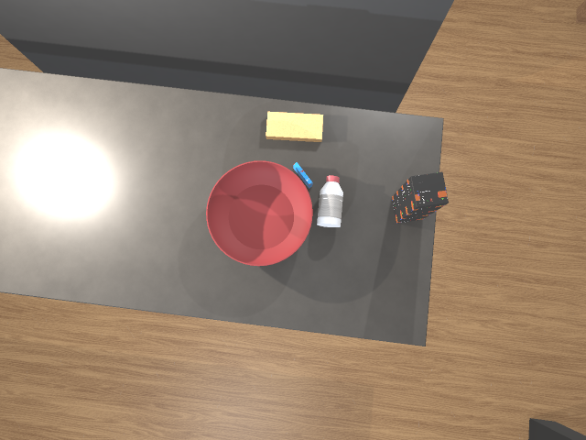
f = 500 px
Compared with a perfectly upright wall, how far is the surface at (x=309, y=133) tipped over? about 88 deg
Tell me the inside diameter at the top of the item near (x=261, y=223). about 0.226 m
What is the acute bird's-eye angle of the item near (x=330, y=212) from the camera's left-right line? about 84 deg
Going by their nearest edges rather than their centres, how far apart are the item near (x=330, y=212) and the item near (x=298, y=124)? about 0.090 m
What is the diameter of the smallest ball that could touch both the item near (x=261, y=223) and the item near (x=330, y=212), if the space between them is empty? about 0.018 m
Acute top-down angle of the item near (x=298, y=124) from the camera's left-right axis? about 4 deg
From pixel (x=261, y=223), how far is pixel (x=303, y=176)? about 0.143 m
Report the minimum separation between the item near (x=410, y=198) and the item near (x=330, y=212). about 0.114 m
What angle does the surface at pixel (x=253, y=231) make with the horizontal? about 0 deg
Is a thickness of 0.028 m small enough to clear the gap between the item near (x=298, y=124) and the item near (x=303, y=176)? yes
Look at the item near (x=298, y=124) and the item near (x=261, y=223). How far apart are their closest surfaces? about 0.077 m
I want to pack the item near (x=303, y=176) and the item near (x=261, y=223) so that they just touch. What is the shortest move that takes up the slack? about 0.017 m
